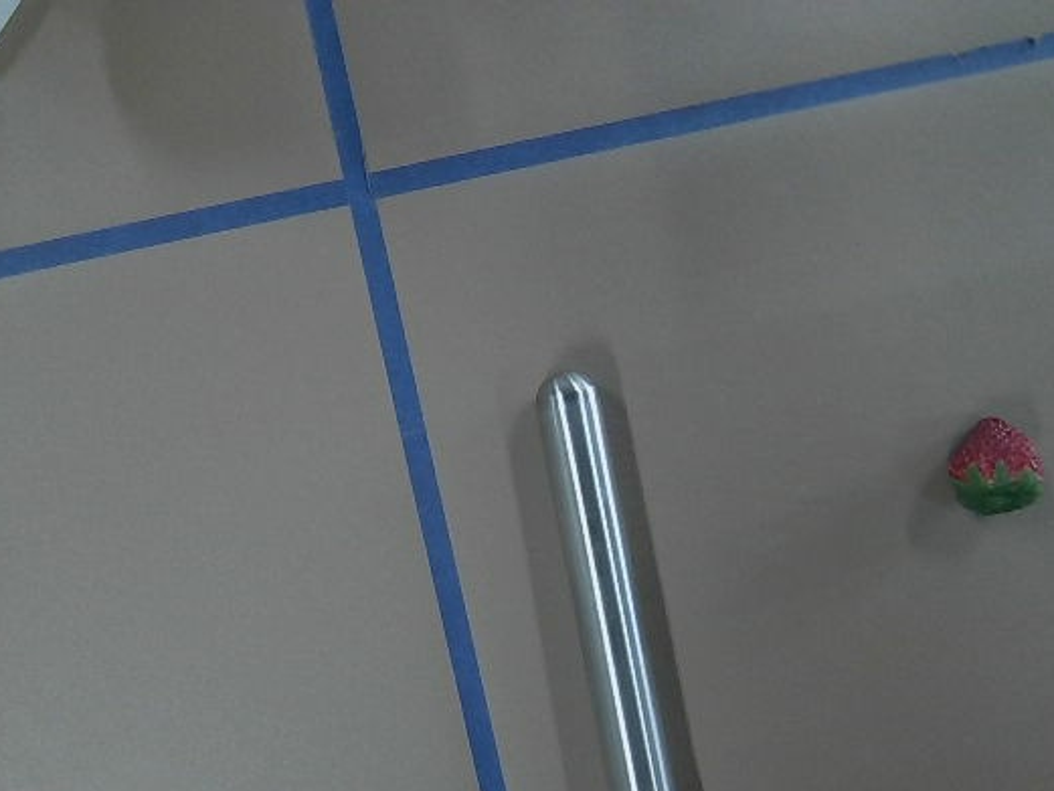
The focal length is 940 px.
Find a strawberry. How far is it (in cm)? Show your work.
Position in the image: (994, 470)
Endpoints: (970, 508), (1027, 435)
Size in pixels = √((1027 - 970)² + (508 - 435)²) = 93 px
Actual size ≈ 3.4 cm
Distance = focal length · actual size / size in pixels = 940 · 3.4 / 93 = 34.4 cm
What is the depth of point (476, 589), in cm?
36.1
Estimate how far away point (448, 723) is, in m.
0.36
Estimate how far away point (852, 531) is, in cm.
36.5
